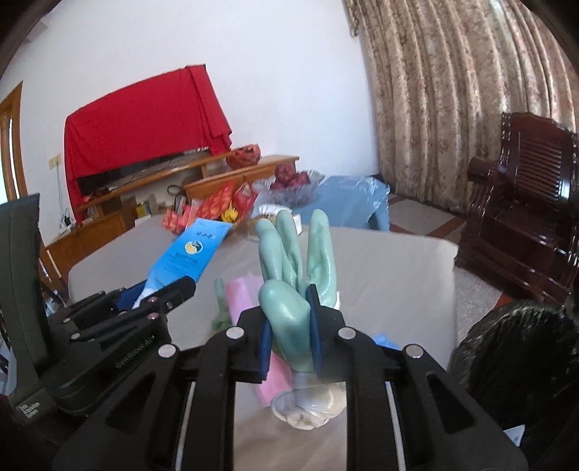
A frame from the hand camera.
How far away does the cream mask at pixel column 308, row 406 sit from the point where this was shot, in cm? 8.6 centimetres
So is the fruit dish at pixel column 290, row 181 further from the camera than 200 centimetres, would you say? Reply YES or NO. NO
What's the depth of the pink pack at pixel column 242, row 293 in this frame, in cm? 28.9 centimetres
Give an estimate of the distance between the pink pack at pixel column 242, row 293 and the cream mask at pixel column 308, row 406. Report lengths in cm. 21.7 centimetres
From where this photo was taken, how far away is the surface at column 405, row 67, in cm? 144.4 centimetres
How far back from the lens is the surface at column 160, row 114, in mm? 1086 millimetres
